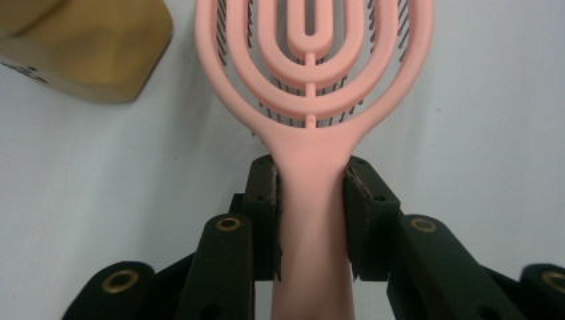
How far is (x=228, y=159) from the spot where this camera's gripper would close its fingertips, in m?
0.05

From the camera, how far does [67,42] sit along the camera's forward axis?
0.10 m

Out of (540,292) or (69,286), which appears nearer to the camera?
(540,292)

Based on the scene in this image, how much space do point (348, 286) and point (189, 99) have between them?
0.12 metres

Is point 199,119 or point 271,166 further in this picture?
point 199,119

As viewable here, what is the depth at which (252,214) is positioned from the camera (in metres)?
0.07

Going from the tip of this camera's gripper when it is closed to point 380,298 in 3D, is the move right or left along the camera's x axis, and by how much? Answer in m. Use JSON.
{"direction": "right", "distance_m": 0.032}

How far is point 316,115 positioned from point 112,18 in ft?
0.29

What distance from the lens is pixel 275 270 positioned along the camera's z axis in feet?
0.24

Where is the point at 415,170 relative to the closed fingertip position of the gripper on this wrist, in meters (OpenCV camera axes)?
(0.053, -0.003, 0.023)

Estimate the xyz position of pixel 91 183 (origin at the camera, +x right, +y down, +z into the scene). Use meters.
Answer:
(-0.096, 0.012, 0.143)

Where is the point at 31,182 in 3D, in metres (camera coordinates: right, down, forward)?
(-0.127, 0.011, 0.145)

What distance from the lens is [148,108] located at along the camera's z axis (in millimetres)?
149

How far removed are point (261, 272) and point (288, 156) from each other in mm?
32

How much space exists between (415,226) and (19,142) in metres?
0.19

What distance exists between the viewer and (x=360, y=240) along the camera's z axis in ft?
0.23

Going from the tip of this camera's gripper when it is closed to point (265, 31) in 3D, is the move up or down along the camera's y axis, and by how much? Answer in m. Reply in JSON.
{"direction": "up", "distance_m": 0.047}

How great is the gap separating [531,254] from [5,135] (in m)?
0.26

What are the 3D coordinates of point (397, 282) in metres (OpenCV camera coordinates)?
(0.026, 0.027, 0.065)

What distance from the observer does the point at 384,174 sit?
137mm

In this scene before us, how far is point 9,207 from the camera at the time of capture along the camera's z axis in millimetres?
143

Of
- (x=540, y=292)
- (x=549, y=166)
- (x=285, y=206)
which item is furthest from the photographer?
(x=549, y=166)

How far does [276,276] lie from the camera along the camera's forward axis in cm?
7.7

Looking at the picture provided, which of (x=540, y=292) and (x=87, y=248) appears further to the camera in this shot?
(x=87, y=248)

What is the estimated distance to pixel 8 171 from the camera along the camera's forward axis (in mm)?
147

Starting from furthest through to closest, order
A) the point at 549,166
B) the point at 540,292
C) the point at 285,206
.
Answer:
the point at 549,166 > the point at 285,206 > the point at 540,292

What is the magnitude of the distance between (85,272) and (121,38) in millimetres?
108
